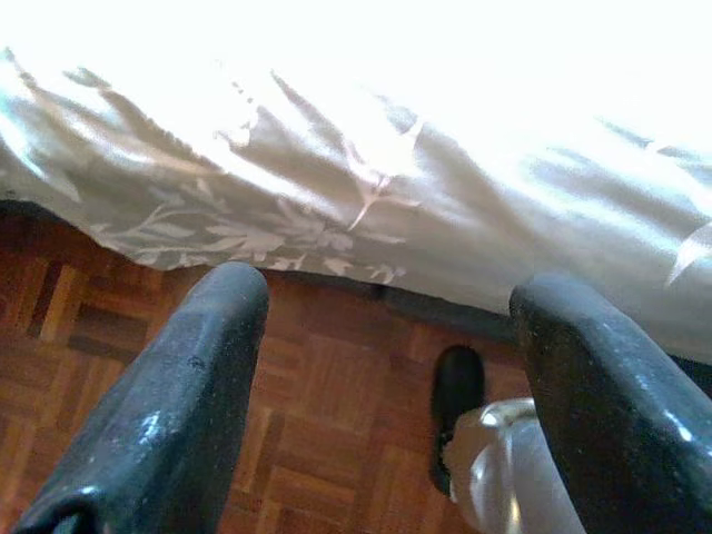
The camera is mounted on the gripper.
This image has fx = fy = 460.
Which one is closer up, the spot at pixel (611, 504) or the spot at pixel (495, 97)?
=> Of the spot at pixel (611, 504) and the spot at pixel (495, 97), the lower depth value goes to the spot at pixel (611, 504).
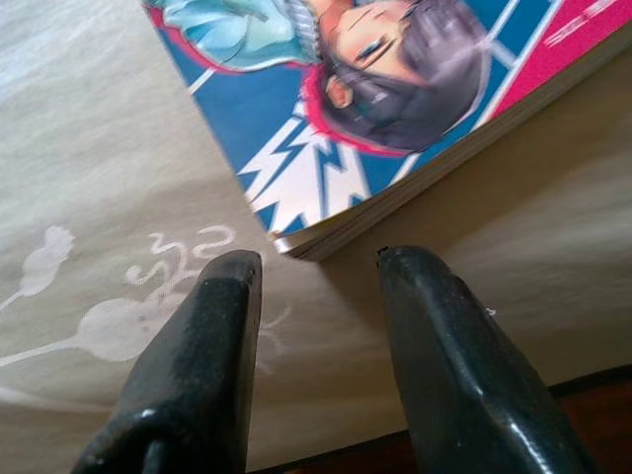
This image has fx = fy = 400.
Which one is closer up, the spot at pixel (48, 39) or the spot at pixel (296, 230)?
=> Of the spot at pixel (48, 39) and the spot at pixel (296, 230), the lower depth value goes to the spot at pixel (296, 230).
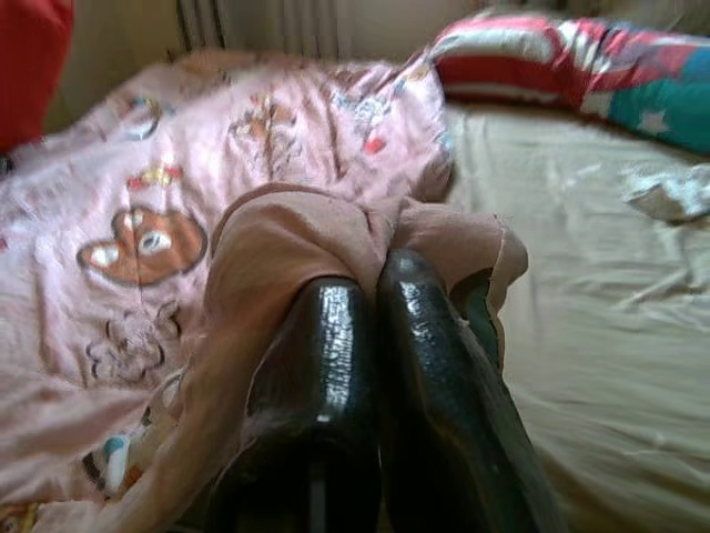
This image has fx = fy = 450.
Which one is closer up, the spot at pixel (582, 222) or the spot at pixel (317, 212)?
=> Of the spot at pixel (582, 222) and the spot at pixel (317, 212), the lower depth value goes to the spot at pixel (317, 212).
